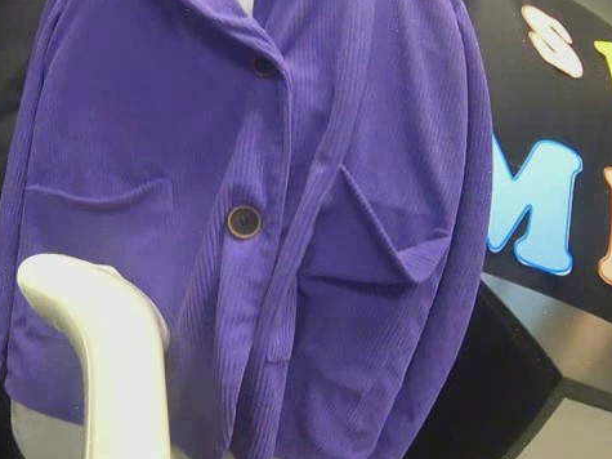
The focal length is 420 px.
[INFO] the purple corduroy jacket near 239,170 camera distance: 27 centimeters.
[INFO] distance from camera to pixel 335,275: 27 centimeters.
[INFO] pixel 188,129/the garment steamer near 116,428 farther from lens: Pixel 188,129.
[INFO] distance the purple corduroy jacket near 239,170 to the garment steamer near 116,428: 20 centimeters.
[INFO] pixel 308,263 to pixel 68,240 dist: 18 centimeters.
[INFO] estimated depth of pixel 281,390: 25 centimeters.
